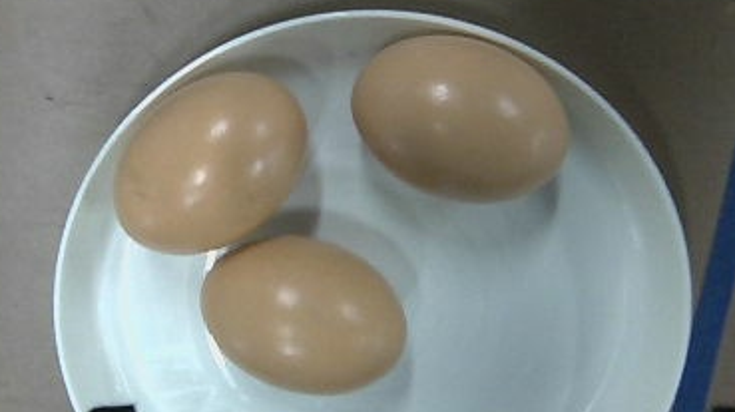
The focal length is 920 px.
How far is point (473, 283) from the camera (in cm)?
27.9
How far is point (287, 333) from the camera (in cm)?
24.3
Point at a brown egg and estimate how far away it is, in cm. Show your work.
Location: (212, 164)
Edge pixels: (135, 238), (286, 88)
Size in the image = √((286 − 135)² + (238 − 88)²) = 213 px
Actual size ≈ 5.6 cm
Distance = focal length × actual size / size in the image = 920 × 5.6 / 213 = 24.2 cm
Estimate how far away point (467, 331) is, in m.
0.28
